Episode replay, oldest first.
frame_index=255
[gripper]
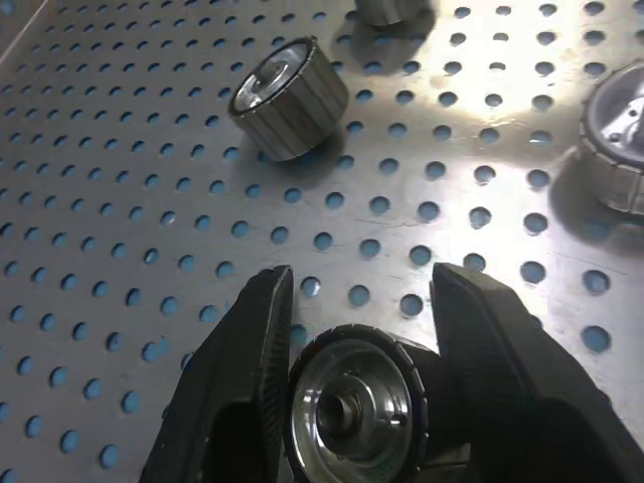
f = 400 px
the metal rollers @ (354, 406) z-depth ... 7.5 centimeters
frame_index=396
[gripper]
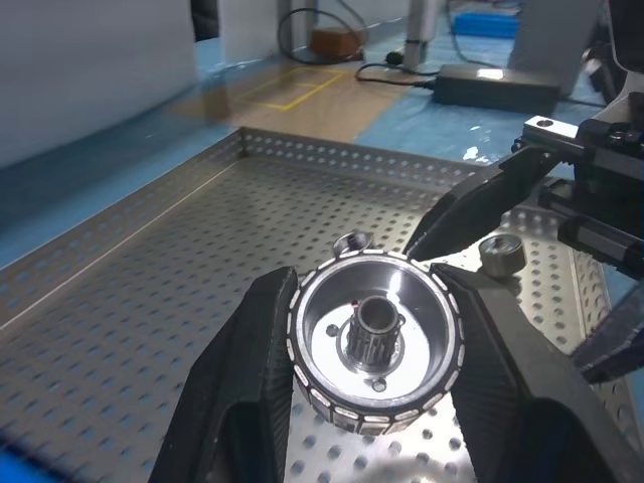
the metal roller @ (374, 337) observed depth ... 8.1 centimeters
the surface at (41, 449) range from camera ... 21.4 centimeters
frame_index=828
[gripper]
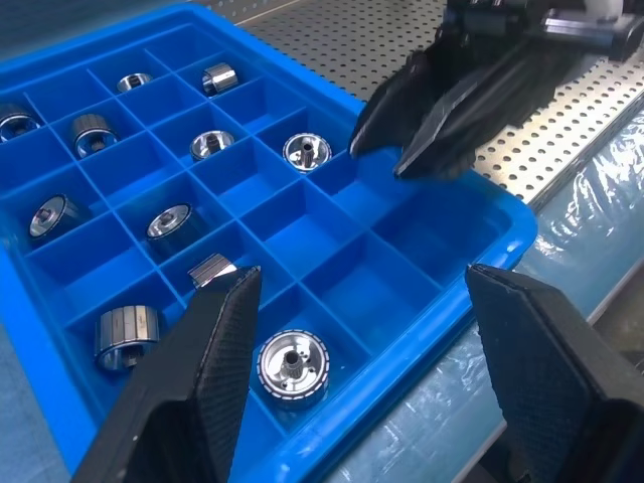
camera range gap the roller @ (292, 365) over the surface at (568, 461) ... 12.3 centimeters
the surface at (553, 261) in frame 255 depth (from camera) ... 10.6 centimeters
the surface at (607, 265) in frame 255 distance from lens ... 10.2 centimeters
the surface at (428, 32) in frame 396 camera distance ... 88.8 centimeters
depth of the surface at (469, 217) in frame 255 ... 11.8 centimeters
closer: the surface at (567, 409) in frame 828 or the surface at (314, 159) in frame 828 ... the surface at (567, 409) in frame 828
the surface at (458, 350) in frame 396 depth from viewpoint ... 8.0 centimeters
